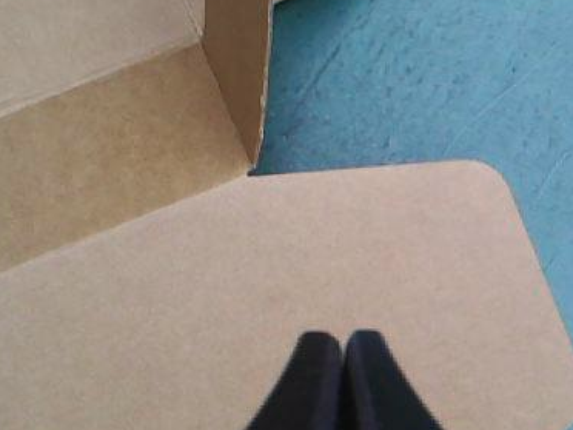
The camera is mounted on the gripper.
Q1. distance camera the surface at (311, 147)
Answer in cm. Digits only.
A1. 36.9

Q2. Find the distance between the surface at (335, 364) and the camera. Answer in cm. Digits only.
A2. 10.5

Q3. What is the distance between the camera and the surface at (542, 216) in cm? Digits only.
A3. 36.0

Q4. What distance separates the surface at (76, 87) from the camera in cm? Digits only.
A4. 37.6

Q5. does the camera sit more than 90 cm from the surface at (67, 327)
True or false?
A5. false

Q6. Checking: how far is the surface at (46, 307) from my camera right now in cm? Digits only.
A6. 36.0

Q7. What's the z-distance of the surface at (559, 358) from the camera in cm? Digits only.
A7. 35.1

